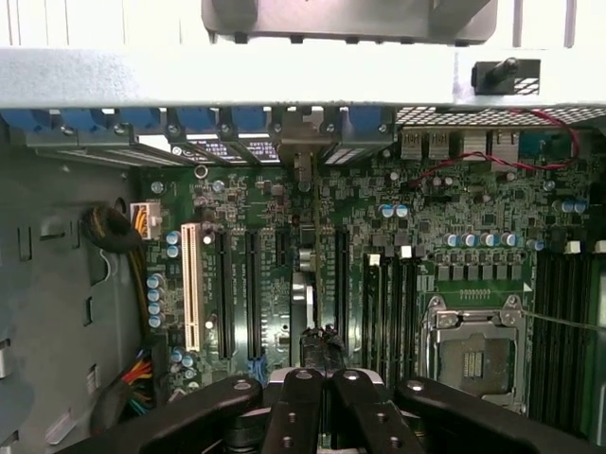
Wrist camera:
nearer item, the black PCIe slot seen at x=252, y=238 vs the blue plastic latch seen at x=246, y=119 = The blue plastic latch.
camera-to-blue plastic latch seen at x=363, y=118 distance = 135 mm.
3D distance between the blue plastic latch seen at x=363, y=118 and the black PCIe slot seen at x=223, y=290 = 166 mm.
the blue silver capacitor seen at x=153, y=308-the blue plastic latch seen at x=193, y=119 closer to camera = The blue plastic latch.
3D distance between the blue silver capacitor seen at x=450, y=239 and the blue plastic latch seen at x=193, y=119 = 190 mm.
